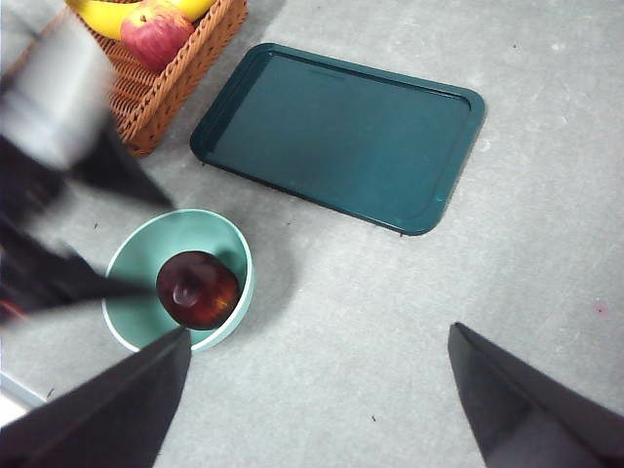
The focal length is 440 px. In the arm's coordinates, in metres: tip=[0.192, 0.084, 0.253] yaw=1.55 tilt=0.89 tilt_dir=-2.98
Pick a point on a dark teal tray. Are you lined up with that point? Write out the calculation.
Dark teal tray: pixel (365, 141)
Where the gripper would land, going straight down: (385, 424)
Offset right in the image ≈ -0.003 m
Offset up in the image ≈ 0.252 m
Image right, in the arm's axes = (cos(yaw), sin(yaw)) = (cos(1.55), sin(1.55)) = (0.021, 1.000)
Image up, in the arm's axes = (-sin(yaw), cos(yaw)) = (-1.000, 0.021)
Move = offset right · image right + offset up · image up = -0.003 · (0.021, 1.000) + 0.252 · (-1.000, 0.021) = (-0.252, 0.002) m
New position = tip + move = (0.192, 0.084) + (-0.252, 0.002) = (-0.060, 0.086) m
Distance to move = √((-0.252)² + 0.002²) = 0.252 m
Lined up (within 0.02 m)? 0.252 ≥ 0.02, so no
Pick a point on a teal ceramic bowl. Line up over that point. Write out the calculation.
Teal ceramic bowl: pixel (137, 321)
Where the gripper would land, going straight down: (385, 424)
Offset right in the image ≈ -0.190 m
Offset up in the image ≈ 0.074 m
Image right, in the arm's axes = (cos(yaw), sin(yaw)) = (cos(1.55), sin(1.55)) = (0.021, 1.000)
Image up, in the arm's axes = (-sin(yaw), cos(yaw)) = (-1.000, 0.021)
Move = offset right · image right + offset up · image up = -0.190 · (0.021, 1.000) + 0.074 · (-1.000, 0.021) = (-0.078, -0.188) m
New position = tip + move = (0.192, 0.084) + (-0.078, -0.188) = (0.114, -0.104) m
Distance to move = √((-0.078)² + (-0.188)²) = 0.204 m
Lined up already (within 0.02 m)? 0.204 ≥ 0.02, so no
